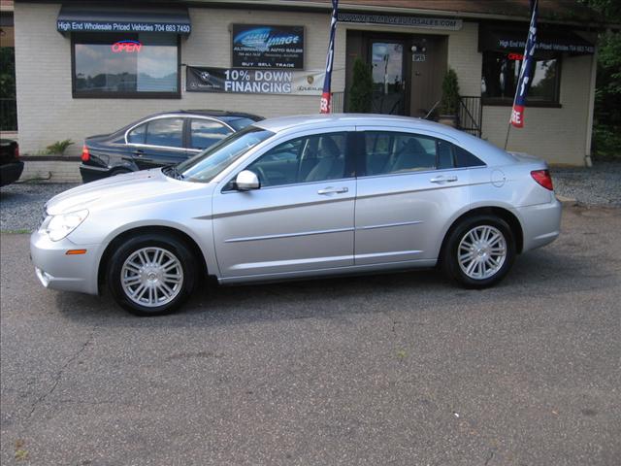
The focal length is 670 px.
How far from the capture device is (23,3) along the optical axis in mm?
13867

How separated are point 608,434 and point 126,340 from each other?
3.38 m

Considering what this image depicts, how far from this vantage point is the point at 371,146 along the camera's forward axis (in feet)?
20.0

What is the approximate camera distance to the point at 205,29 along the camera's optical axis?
568 inches

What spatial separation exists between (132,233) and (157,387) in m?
1.70

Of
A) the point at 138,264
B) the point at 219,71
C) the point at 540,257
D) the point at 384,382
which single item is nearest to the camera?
the point at 384,382

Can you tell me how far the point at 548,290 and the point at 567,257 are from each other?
1.44m

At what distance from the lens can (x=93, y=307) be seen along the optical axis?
19.4 ft

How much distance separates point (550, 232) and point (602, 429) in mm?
3104

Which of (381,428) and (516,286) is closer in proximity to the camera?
(381,428)

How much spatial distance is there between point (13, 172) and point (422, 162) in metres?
8.05

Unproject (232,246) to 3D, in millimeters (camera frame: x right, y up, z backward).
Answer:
(-659, -111, -5676)

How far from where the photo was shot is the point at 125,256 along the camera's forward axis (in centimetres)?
550

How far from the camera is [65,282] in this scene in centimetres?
553

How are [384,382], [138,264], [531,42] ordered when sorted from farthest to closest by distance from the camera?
[531,42] > [138,264] > [384,382]

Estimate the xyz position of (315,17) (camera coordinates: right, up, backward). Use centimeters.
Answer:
(12, 472, -1477)

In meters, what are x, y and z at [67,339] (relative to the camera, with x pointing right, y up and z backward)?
(-1.86, -0.81, -5.15)

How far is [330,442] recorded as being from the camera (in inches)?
141

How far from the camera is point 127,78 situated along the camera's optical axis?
1456cm

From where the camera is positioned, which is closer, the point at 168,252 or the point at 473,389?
the point at 473,389

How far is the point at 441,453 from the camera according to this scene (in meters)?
3.46

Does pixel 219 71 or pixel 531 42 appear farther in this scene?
pixel 219 71

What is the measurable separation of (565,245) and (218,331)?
4.80 meters
